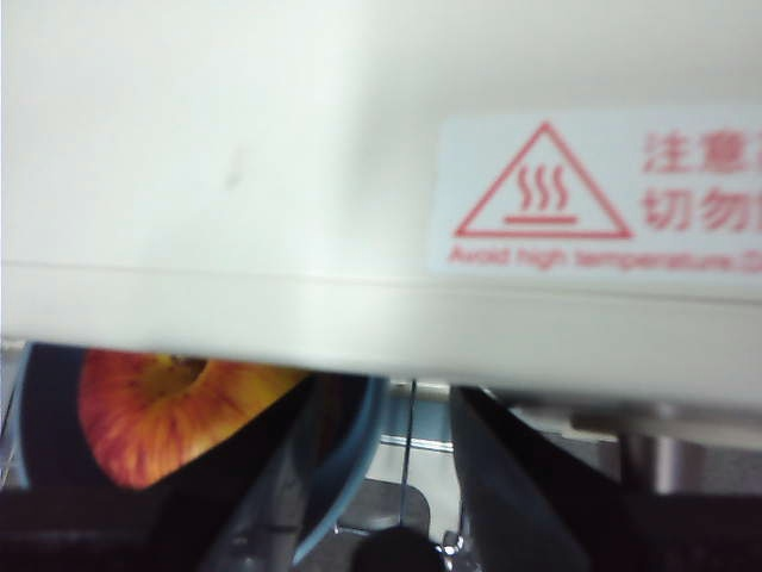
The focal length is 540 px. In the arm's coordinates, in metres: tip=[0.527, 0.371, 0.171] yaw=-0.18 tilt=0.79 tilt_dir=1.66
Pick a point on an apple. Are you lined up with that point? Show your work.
Apple: pixel (156, 411)
Where the gripper would land if lowered straight down: (389, 388)
Offset right in the image ≈ -0.065 m
Offset up in the image ≈ -0.004 m
Image right, in the arm's axes = (cos(yaw), sin(yaw)) = (cos(-0.18), sin(-0.18)) = (0.984, -0.179)
Image up, in the arm's axes = (-sin(yaw), cos(yaw)) = (0.179, 0.984)
Move = offset right × image right + offset up × image up = -0.065 × (0.984, -0.179) + (-0.004) × (0.179, 0.984) = (-0.065, 0.008) m
Target = tip + move = (0.527, 0.371) + (-0.065, 0.008) = (0.462, 0.379) m
Distance to move = √((-0.065)² + 0.008²) = 0.065 m
Lined up (within 0.02 m)? 0.065 ≥ 0.02, so no
